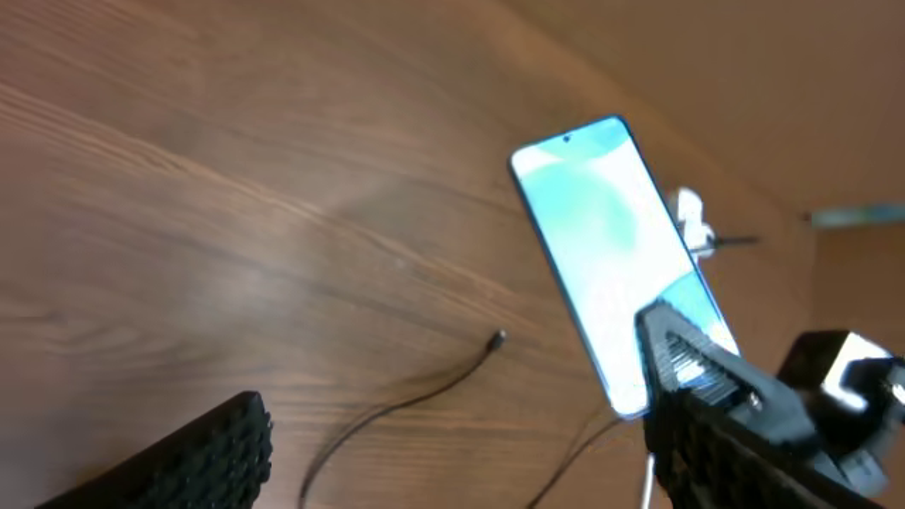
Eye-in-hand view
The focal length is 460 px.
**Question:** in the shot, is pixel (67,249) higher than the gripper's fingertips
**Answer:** Yes.

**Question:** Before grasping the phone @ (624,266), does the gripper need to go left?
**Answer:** no

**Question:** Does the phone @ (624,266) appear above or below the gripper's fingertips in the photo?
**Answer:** Above.

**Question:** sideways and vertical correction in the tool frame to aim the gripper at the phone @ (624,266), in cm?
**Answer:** 9.5 cm right and 4.5 cm down.

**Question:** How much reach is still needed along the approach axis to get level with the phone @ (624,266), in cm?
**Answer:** 15.5 cm forward.

